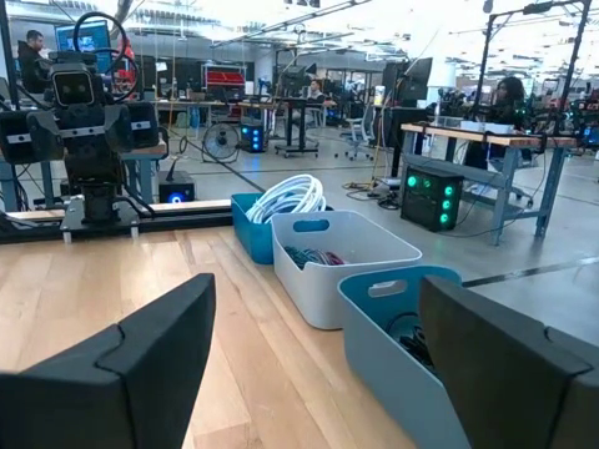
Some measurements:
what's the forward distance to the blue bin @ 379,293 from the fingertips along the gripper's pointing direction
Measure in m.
0.269 meters
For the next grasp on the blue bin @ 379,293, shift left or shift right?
Right
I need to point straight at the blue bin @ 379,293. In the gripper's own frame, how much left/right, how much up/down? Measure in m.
Right 0.089 meters and down 0.159 meters
